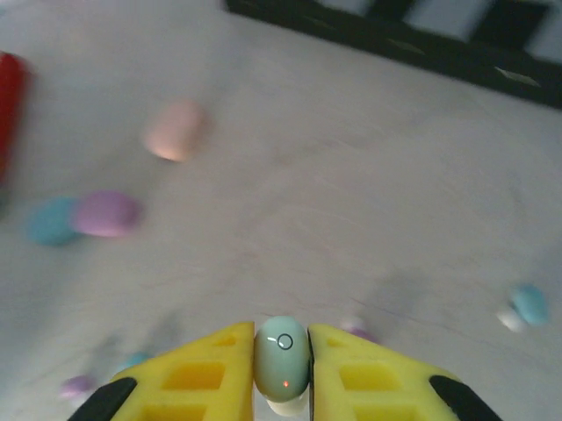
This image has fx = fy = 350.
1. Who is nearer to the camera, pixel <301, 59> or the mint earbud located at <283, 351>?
That would be the mint earbud located at <283, 351>.
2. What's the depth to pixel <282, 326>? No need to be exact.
4 inches, roughly.
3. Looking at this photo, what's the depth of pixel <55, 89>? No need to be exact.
Close to 17 inches.
